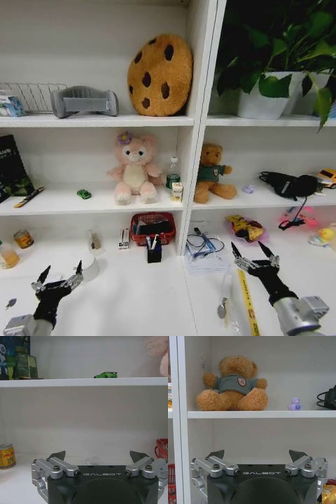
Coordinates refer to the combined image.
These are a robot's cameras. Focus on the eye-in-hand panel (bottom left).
Which is the more faraway one, the surface at (81,440) or the car near (105,374)?
=> Between the surface at (81,440) and the car near (105,374), the more distant from the lens is the surface at (81,440).
what is distance of the surface at (66,406) to the camera
Report lengths in centimetres.
=> Seen from the camera, the surface at (66,406) lies at a depth of 62.1 centimetres.
Out of the surface at (125,398) and the surface at (156,350), which one is the farther away?
=> Between the surface at (156,350) and the surface at (125,398), the one that lies farther from the camera is the surface at (125,398).
Judging from the image, how far is the surface at (125,398) from the car near (105,374) (centimetres)?
=> The distance separating the surface at (125,398) and the car near (105,374) is roughly 19.1 centimetres.
